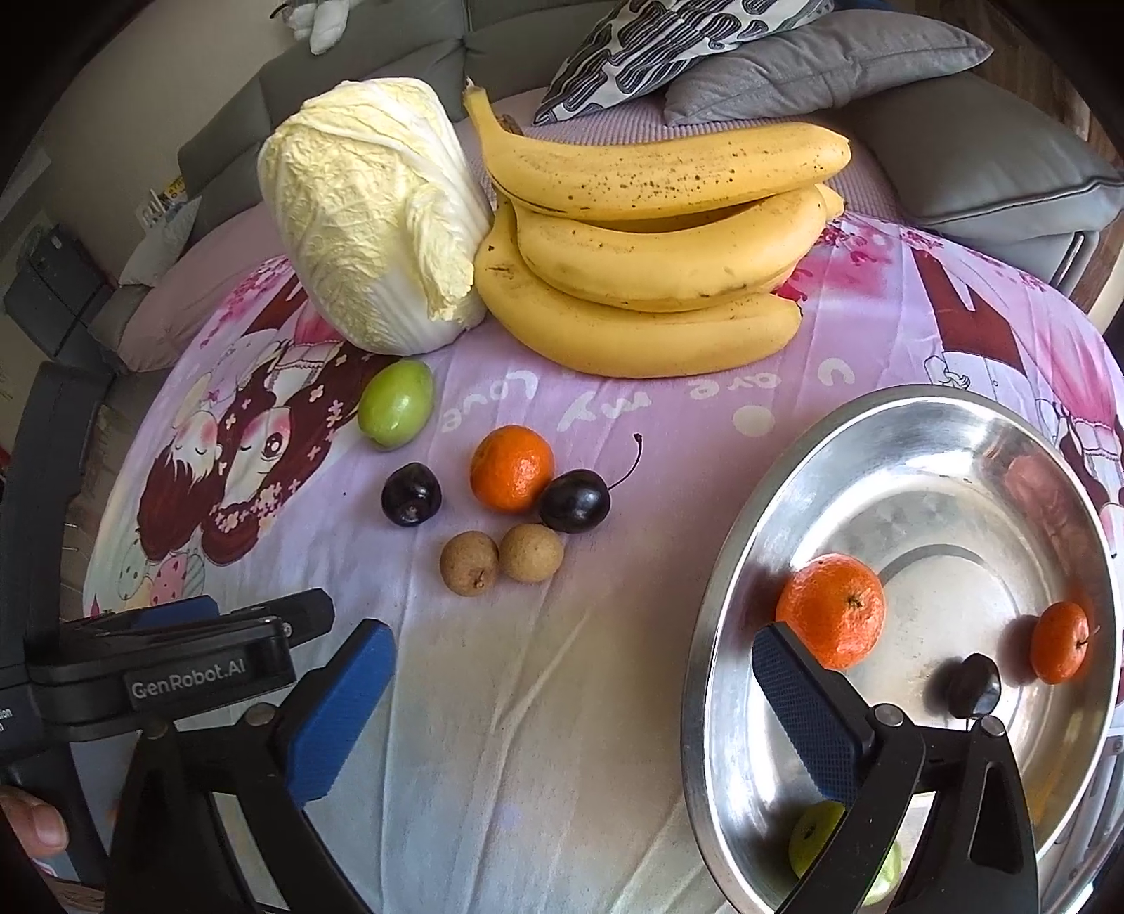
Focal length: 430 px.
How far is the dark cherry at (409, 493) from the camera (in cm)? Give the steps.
Actual size ≈ 2.6 cm
Edge pixels: (397, 469), (423, 522)
Size in pixels = √((423 − 397)² + (522 − 469)²) = 59 px
Distance from the camera = focal length × actual size ÷ size in pixels = 430 × 2.6 ÷ 59 = 18.9 cm
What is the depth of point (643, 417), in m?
0.19
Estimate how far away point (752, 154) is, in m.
0.13
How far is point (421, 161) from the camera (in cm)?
12.6
